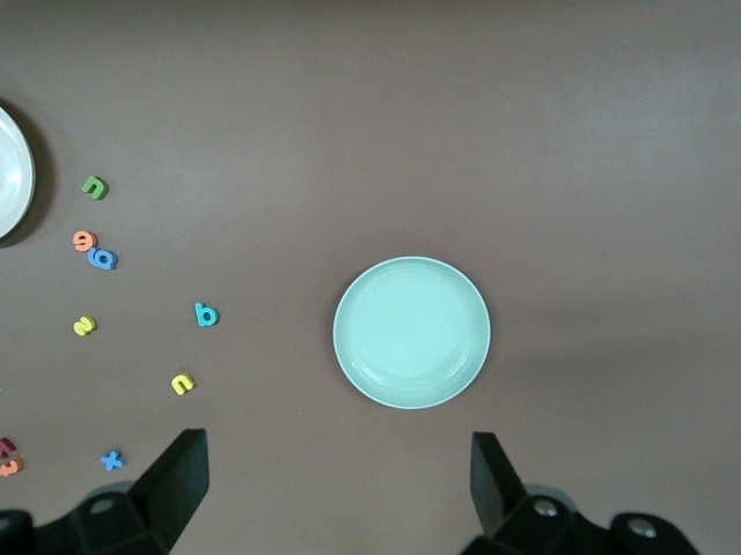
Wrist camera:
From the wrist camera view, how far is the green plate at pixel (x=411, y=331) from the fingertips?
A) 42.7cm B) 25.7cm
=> A
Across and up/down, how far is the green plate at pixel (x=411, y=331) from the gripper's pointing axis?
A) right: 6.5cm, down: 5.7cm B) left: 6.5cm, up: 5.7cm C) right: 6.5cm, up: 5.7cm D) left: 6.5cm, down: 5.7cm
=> A
